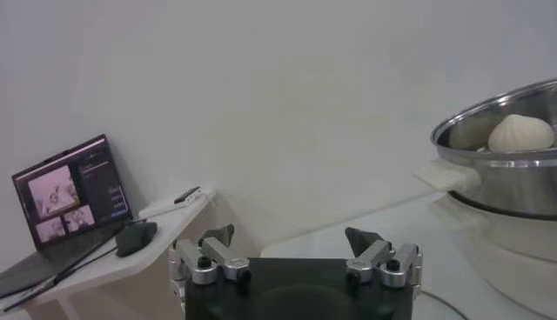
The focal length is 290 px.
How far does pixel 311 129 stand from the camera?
0.715 metres

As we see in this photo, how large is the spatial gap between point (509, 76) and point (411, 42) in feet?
0.729

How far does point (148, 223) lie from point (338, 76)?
1.745 ft

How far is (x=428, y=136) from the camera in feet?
2.216

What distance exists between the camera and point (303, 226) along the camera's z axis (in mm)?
779

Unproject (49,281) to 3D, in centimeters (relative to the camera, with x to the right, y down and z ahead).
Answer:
(-42.7, 22.2, 52.4)

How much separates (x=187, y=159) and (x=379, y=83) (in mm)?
528

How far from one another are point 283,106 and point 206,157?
0.250 metres

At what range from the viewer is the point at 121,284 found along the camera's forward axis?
36.23 inches

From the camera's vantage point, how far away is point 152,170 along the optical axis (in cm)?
80.8

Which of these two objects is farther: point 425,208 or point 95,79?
point 95,79

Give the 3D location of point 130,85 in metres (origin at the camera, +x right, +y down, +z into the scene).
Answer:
(-0.399, -0.201, 0.759)

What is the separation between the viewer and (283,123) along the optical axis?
2.370 feet

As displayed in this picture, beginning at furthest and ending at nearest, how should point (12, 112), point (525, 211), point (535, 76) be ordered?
point (12, 112) → point (535, 76) → point (525, 211)

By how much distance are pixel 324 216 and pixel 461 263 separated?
348mm

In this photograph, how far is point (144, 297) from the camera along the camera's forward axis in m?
0.924

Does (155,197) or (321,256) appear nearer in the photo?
(321,256)

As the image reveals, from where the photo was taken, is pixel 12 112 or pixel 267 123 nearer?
pixel 267 123

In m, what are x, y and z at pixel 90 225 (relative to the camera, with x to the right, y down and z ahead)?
(-0.544, 0.185, 0.816)

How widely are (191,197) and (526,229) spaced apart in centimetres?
64.3

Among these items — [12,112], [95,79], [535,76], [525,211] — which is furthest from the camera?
[12,112]

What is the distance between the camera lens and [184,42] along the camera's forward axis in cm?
71.2

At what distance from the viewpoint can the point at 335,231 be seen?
72.3cm
